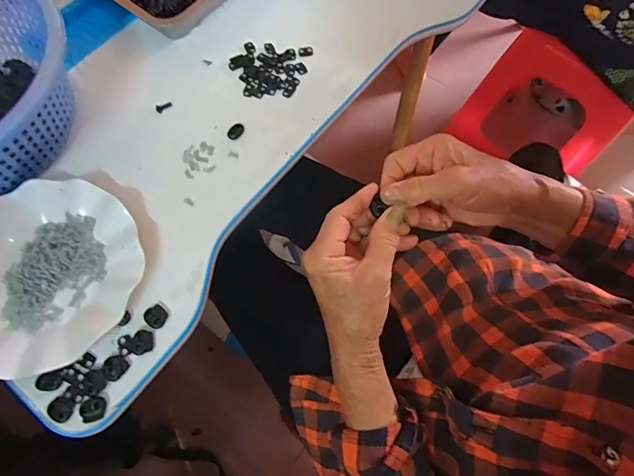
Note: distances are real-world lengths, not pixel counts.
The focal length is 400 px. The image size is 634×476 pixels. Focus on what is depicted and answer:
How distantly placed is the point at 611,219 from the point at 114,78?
548mm

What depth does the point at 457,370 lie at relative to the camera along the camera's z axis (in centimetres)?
38.4

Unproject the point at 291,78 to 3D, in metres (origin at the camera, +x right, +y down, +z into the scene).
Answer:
(-0.031, -0.196, 0.482)

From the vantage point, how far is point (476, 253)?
459mm

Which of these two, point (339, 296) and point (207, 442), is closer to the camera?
point (339, 296)

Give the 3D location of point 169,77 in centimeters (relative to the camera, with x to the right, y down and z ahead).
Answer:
(-18.2, -19.8, 47.8)

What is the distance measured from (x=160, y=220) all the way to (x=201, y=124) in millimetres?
125

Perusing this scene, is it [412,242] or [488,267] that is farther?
[488,267]

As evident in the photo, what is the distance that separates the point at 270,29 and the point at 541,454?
0.514 m

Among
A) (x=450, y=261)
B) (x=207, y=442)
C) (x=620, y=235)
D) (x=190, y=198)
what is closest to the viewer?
(x=620, y=235)

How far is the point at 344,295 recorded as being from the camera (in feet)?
1.019

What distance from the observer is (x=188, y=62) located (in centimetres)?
48.5

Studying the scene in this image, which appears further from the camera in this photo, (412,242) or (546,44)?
(546,44)

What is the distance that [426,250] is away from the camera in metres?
0.489

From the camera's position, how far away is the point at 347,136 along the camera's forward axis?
1024 millimetres

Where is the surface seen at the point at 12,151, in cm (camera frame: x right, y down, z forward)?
(-28.0, -7.9, 35.4)

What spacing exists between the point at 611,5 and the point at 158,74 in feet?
2.322

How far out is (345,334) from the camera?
1.028 feet

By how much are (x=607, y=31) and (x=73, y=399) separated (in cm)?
90.4

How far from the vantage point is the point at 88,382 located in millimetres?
348

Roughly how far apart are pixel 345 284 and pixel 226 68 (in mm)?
329

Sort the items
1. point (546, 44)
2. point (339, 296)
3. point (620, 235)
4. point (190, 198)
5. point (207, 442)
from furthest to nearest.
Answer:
point (207, 442)
point (546, 44)
point (190, 198)
point (620, 235)
point (339, 296)

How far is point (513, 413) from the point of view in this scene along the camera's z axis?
0.299 m
